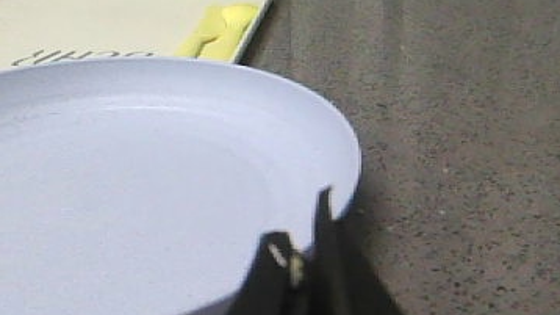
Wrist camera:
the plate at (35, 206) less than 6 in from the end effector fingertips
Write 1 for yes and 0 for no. 0
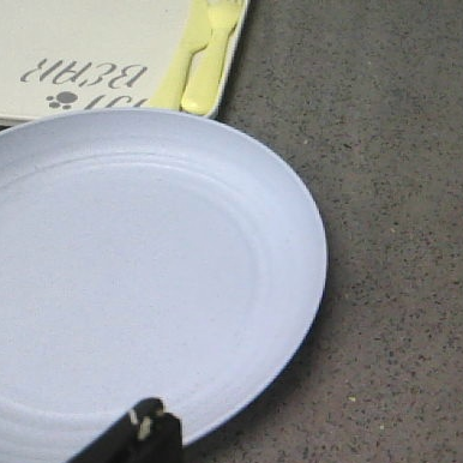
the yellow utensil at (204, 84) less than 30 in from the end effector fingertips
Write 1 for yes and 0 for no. 1
